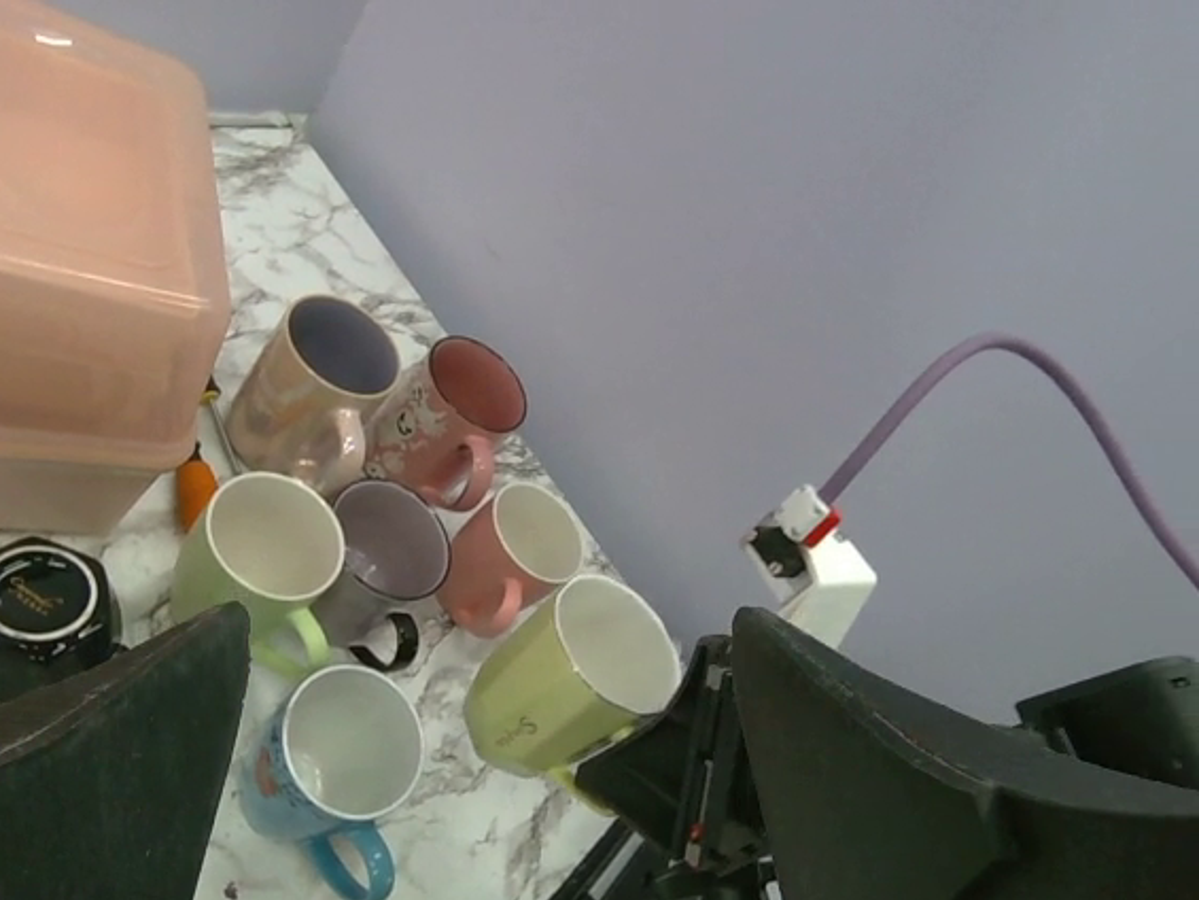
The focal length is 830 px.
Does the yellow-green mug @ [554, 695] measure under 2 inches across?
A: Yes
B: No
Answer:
B: No
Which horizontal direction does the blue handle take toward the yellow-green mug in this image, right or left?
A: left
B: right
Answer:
B: right
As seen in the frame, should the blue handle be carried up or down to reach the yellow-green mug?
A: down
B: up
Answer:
B: up
